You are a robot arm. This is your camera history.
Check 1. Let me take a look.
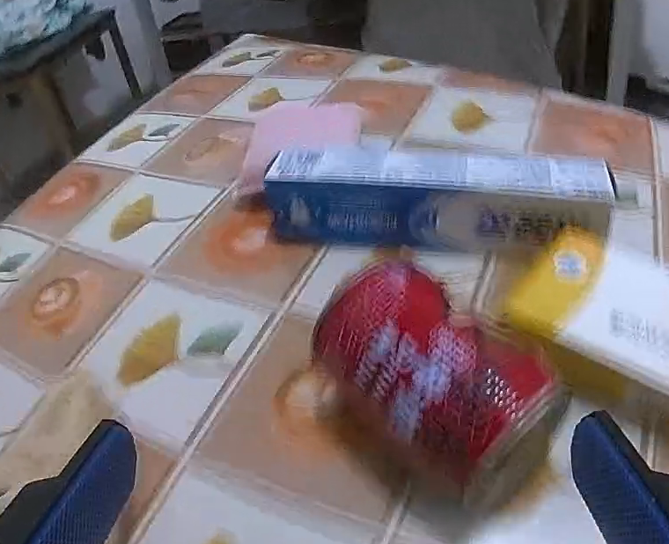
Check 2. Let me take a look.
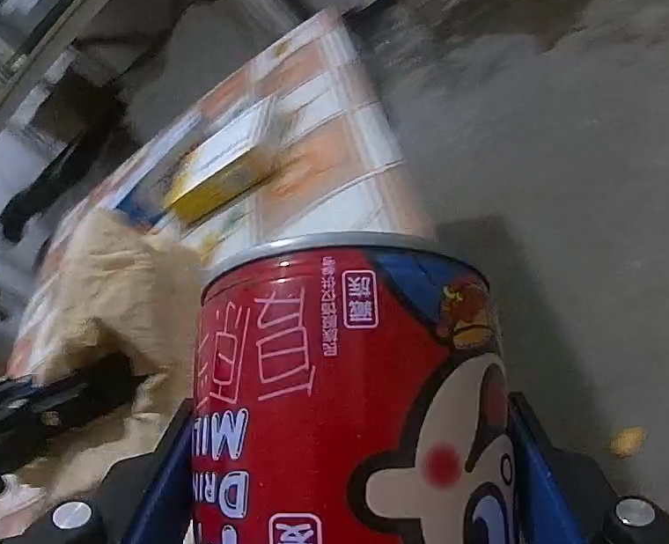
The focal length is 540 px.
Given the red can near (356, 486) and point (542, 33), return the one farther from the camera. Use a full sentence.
Between the red can near (356, 486) and point (542, 33), the greater distance from the camera belongs to point (542, 33).

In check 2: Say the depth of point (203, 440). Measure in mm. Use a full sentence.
The estimated depth of point (203, 440) from the camera is 91 mm.

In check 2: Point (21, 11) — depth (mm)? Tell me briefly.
Point (21, 11) sits 975 mm from the camera.

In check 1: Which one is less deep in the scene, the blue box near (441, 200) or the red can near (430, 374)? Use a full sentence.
Of the blue box near (441, 200) and the red can near (430, 374), nearest the camera position is the red can.

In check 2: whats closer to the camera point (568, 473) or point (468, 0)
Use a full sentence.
Looking at point (568, 473) and point (468, 0), the camera sits closer to point (568, 473).

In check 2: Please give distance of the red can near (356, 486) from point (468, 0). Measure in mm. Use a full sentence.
The vector from the red can near (356, 486) to point (468, 0) has a length of 1592 mm.

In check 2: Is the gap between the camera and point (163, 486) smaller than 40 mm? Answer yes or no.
No.

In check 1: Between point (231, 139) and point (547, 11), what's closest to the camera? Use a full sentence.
Of point (231, 139) and point (547, 11), the shallower in depth is point (231, 139).

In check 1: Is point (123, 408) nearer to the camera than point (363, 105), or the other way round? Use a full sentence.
When point (363, 105) and point (123, 408) are compared by distance to the camera, the closer is point (123, 408).

